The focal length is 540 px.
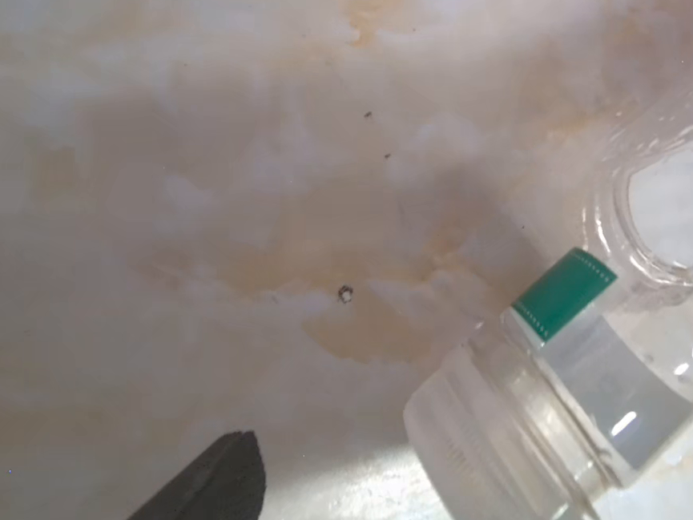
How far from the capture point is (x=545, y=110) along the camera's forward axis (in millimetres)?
131

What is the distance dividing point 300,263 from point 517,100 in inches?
2.61

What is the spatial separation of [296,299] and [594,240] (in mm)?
78

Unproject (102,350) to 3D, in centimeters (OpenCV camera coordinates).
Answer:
(-4.9, 1.6, 13.8)

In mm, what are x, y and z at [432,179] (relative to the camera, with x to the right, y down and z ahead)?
(22, -19, 134)

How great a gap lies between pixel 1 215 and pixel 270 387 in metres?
0.07

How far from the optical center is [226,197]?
13.4cm

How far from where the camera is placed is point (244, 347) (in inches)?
5.45

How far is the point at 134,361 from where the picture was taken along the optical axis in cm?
13.9

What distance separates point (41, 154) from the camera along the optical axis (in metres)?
0.13

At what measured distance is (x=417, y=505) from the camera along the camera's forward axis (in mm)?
144

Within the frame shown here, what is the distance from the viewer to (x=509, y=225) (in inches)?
5.33

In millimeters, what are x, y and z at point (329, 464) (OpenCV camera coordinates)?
(-2, 44, 142)

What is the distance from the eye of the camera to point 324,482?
143 millimetres

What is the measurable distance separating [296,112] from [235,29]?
2.2 centimetres

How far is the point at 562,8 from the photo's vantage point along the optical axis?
0.13m

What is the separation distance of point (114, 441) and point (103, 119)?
65 mm

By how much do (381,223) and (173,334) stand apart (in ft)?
0.17
